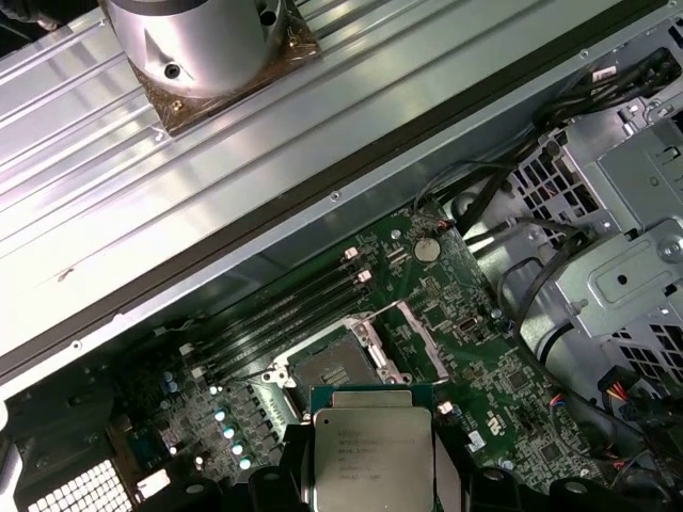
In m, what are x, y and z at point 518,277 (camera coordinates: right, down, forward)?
(0.147, 0.013, 0.351)

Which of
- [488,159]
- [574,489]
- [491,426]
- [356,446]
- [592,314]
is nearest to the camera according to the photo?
[574,489]

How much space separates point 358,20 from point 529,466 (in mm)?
411

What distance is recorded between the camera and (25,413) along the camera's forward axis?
21.4 cm

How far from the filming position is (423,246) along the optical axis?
33.7 centimetres

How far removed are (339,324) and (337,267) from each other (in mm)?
46

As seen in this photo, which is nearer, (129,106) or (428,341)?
(428,341)

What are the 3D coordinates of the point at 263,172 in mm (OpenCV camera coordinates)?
(-71, -81, 380)

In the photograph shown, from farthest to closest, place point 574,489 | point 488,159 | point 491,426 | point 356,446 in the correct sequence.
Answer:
point 488,159, point 491,426, point 356,446, point 574,489

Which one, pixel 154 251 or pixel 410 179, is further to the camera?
pixel 154 251

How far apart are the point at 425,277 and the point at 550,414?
0.140 meters

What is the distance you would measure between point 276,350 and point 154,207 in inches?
6.89

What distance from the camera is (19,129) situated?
0.396 meters

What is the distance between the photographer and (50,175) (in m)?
0.389

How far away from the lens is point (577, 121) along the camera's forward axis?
26.8 centimetres

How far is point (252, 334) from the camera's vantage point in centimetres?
33.7

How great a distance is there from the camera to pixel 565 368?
339mm

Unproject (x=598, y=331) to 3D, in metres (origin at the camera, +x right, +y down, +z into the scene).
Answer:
(0.154, 0.042, 0.250)

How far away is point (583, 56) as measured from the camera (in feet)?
0.659

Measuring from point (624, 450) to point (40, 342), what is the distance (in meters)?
0.388

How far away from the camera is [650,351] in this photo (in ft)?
0.974

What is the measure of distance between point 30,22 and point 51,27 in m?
0.020

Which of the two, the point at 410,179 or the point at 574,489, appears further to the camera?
the point at 410,179
